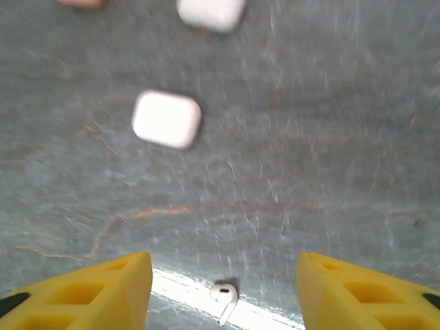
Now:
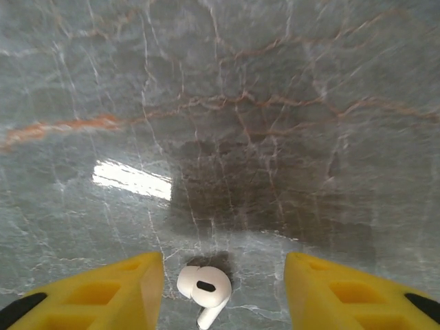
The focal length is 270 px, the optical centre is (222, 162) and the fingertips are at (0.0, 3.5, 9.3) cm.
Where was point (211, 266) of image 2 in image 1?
[228, 283]
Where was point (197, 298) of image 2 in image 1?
[219, 298]
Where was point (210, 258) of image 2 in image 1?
[227, 280]
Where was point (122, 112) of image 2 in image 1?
[191, 205]
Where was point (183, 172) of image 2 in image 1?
[216, 232]
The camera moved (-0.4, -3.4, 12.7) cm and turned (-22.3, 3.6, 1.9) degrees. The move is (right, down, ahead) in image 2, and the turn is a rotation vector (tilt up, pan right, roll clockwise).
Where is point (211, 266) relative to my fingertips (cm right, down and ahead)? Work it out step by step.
Match in image 1: (228, 283)
Lens distortion: small
With the camera's turn undone = (228, 283) rotated by (22.3, -3.6, -1.9) degrees = (213, 171)
Parallax in y = 171 − 266 = -95 px
Pixels from centre = 171 − 162 = 9 px
Depth = (focal length × move down − pixels from centre × move ahead) / parallax = (270 × (-3.4) − 9 × 12.7) / (-95) = (-918 − 114.3) / (-95) = -1032.3 / (-95) = 10.9 cm
Right of the camera = (x − centre x) × depth / focal length = (211 − 222) × 10.9 / 270 = -0.4 cm
Down from the camera = (y − centre y) × depth / focal length = (266 − 162) × 10.9 / 270 = 4.2 cm
From the fingertips = (right, down, depth) − fingertips = (-0.4, 4.2, 10.9) − (0.0, 3.5, 9.3) = (-0.4, 0.7, 1.6) cm
Is that point where the fingertips would close? maybe
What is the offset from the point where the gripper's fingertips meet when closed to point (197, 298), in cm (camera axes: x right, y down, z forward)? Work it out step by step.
Match in image 1: (219, 298)
Lens distortion: small
With the camera's turn undone = (219, 298) rotated by (22.3, -3.6, -1.9) degrees = (205, 183)
Parallax in y = 183 − 298 = -115 px
Pixels from centre = 183 − 162 = 21 px
Depth = (focal length × move down − pixels from centre × move ahead) / parallax = (270 × (-3.4) − 21 × 12.7) / (-115) = (-918 − 266.7) / (-115) = -1184.7 / (-115) = 10.3 cm
Right of the camera = (x − centre x) × depth / focal length = (197 − 222) × 10.3 / 270 = -1.0 cm
Down from the camera = (y − centre y) × depth / focal length = (298 − 162) × 10.3 / 270 = 5.2 cm
From the fingertips = (right, down, depth) − fingertips = (-1.0, 5.2, 10.3) − (0.0, 3.5, 9.3) = (-1.0, 1.7, 1.0) cm
Is that point where the fingertips would close? no
